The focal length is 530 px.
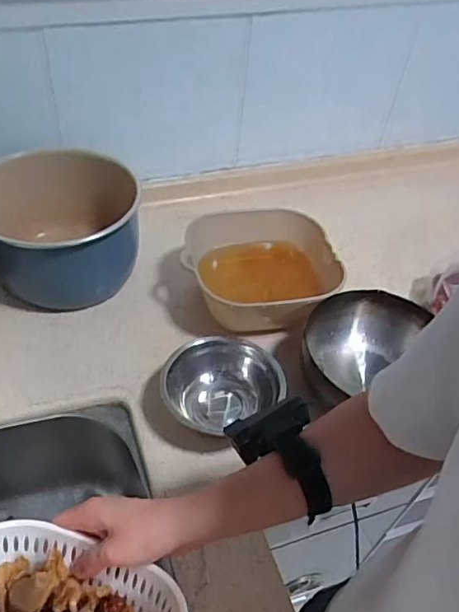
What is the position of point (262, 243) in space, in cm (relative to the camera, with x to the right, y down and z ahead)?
(5.2, -9.5, 86.5)

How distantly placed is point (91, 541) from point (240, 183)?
2.587ft

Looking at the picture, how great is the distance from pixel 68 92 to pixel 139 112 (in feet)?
0.40

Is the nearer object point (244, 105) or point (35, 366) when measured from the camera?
point (35, 366)

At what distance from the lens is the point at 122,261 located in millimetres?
761

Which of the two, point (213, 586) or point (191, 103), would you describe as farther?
point (191, 103)

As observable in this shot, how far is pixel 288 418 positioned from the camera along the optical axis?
1.484 feet

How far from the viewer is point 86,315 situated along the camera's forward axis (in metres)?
0.75

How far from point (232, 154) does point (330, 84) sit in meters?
0.23

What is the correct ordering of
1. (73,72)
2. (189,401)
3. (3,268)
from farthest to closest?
(73,72)
(3,268)
(189,401)

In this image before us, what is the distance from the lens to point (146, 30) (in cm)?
85.6

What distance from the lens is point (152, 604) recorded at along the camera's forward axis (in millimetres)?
391

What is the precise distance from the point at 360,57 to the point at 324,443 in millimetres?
899

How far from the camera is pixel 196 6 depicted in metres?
0.89

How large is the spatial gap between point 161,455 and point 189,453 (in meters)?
0.03

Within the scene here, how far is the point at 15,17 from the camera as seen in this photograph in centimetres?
76.7

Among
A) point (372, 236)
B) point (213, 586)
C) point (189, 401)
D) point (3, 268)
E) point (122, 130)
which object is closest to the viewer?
point (213, 586)

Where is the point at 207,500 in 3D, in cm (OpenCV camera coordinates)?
(-1.8, 15.5, 40.0)

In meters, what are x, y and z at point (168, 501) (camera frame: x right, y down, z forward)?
(-0.049, 0.156, 0.400)

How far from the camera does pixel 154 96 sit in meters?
0.94

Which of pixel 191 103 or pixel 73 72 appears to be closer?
pixel 73 72

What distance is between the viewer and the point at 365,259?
967 mm

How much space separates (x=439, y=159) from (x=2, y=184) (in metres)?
0.94
